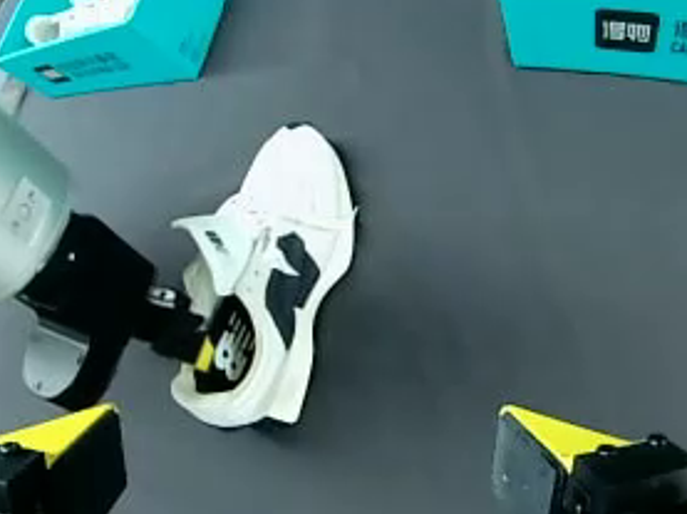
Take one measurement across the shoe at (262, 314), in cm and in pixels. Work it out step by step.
Real size ≈ 26.3 cm
Endpoints: (259, 417), (268, 139)
Size in pixels = √((268 - 259)² + (417 - 139)²) = 278 px
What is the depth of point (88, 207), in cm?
68.8
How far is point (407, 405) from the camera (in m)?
0.42
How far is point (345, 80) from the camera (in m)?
0.55
